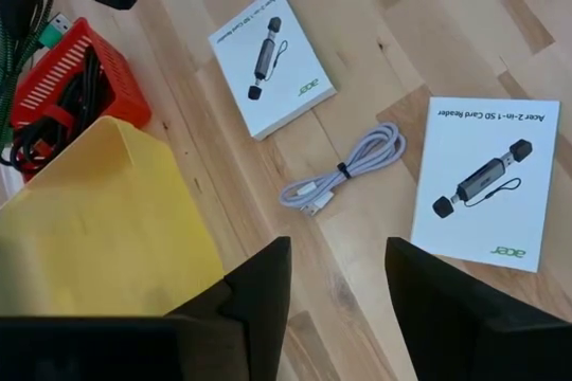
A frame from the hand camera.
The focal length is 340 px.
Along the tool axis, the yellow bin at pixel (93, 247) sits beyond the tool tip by 24.9cm.
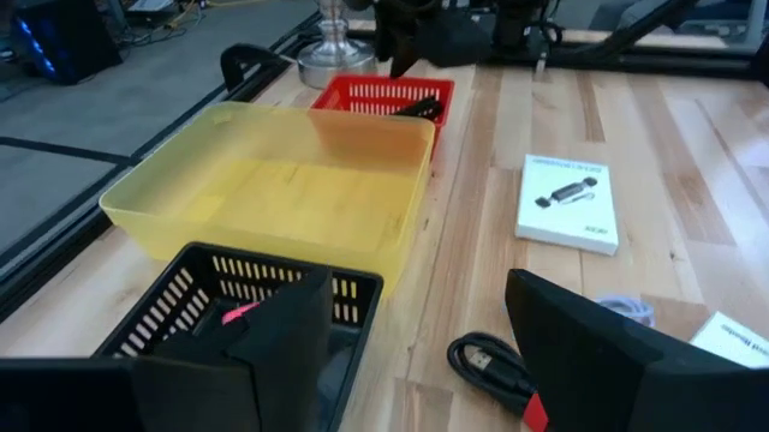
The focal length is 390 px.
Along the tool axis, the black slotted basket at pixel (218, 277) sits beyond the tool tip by 17.0cm.
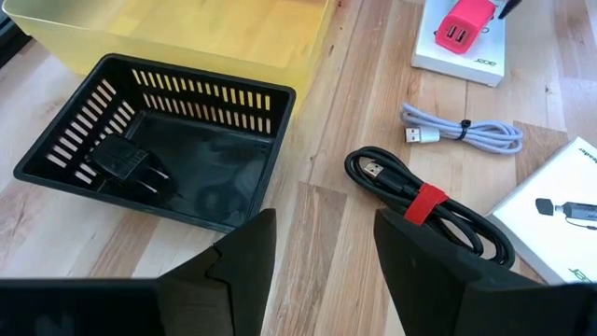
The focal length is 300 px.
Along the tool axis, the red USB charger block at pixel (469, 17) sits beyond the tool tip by 19.8cm.
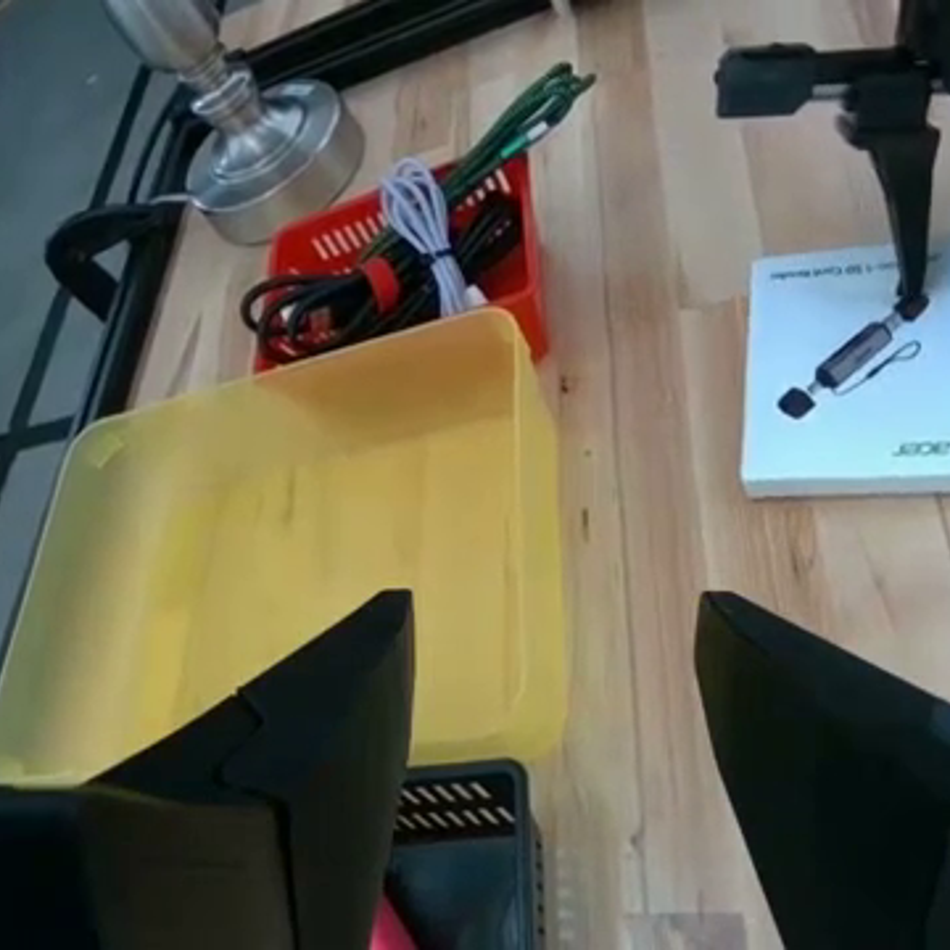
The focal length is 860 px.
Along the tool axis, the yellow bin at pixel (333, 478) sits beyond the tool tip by 32.8cm.
